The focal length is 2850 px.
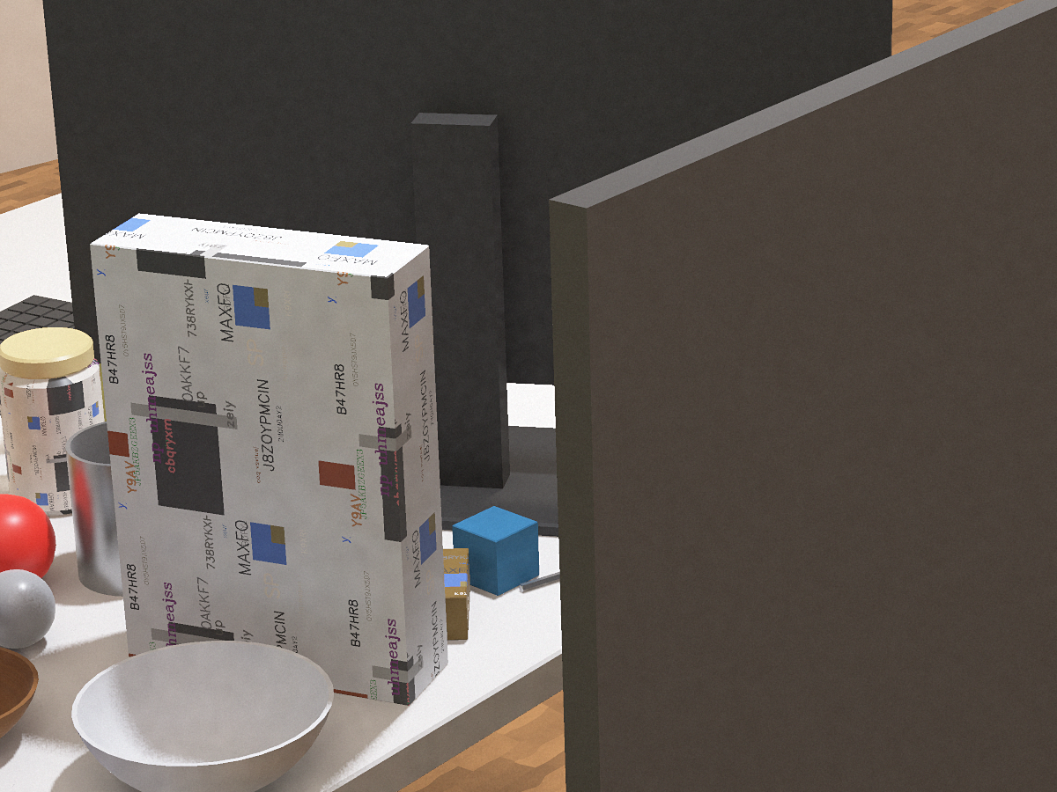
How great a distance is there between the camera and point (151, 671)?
1.729 metres

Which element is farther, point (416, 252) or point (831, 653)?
point (416, 252)

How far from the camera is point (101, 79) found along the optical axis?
2001mm

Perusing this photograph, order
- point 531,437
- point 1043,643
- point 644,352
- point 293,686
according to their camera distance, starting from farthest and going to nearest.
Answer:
point 531,437, point 293,686, point 1043,643, point 644,352

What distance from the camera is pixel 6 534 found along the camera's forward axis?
1.885 m

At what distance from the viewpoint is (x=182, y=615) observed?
5.903 ft

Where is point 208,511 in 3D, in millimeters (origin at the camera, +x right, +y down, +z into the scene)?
(-198, 72, 1762)

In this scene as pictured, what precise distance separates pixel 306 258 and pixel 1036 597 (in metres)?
0.468

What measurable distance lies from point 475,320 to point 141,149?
268 mm

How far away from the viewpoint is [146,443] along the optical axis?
1.761 meters

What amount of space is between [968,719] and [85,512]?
64.8 cm

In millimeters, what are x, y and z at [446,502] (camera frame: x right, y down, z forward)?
(-58, 76, 2012)

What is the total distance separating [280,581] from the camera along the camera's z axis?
1.760 meters

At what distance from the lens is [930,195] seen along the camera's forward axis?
1390mm

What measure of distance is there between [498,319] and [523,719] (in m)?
1.125

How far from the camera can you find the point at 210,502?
1.759m

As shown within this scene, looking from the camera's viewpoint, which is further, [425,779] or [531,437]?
[425,779]
